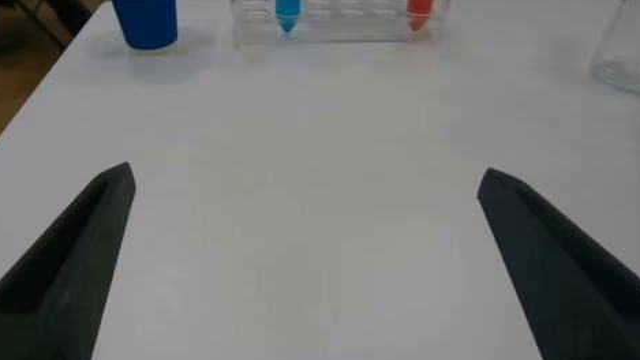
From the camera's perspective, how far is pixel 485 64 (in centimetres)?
49.4

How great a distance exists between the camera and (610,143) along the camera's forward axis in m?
0.394

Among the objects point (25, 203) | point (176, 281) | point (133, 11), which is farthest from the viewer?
point (133, 11)

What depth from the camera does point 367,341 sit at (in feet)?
0.793

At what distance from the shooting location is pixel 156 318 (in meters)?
0.241

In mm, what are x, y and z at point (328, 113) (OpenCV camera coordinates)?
(6, -60, 409)

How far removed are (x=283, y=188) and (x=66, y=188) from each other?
0.165 m

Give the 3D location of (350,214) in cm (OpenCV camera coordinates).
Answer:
(2.0, 2.5, 31.4)

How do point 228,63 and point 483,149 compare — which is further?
point 228,63

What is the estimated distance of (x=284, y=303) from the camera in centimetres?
25.5

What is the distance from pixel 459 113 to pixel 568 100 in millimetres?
112

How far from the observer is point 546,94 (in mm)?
451

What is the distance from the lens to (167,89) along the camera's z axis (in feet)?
1.398

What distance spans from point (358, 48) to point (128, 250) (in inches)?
13.73

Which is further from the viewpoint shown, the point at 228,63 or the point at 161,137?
the point at 228,63

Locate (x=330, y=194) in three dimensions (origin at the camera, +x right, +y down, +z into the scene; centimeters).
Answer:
(0.7, 1.1, 32.7)

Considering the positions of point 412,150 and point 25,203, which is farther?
point 412,150

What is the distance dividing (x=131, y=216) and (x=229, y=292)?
9.8 cm

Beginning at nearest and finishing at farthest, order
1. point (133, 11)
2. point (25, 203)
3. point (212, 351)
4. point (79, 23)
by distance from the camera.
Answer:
1. point (212, 351)
2. point (25, 203)
3. point (133, 11)
4. point (79, 23)

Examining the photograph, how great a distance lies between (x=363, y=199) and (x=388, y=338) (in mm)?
109

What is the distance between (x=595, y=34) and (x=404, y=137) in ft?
1.084

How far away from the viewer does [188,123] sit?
0.386m

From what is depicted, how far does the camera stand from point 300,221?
305 millimetres
